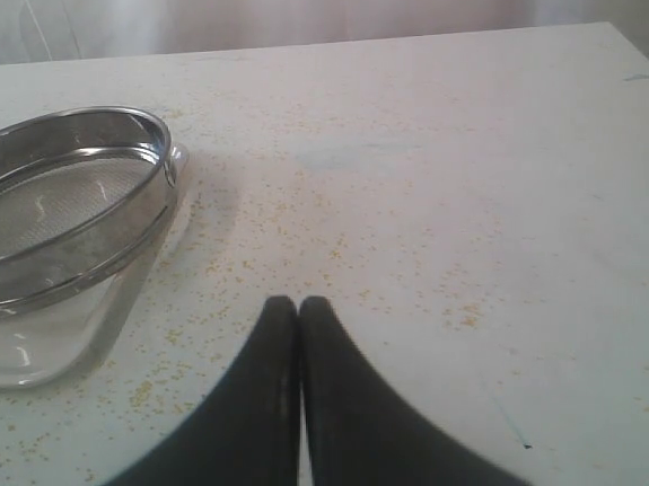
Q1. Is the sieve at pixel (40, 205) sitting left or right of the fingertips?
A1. left

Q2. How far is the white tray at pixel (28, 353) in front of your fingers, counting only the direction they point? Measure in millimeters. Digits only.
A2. 182

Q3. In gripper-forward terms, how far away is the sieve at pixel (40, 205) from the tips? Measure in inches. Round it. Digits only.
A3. 13

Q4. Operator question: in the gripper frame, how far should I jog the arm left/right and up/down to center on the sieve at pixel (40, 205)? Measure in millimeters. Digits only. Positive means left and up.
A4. 203, -100

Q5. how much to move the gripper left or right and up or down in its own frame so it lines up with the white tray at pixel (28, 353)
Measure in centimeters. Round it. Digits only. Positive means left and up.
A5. 15, -13

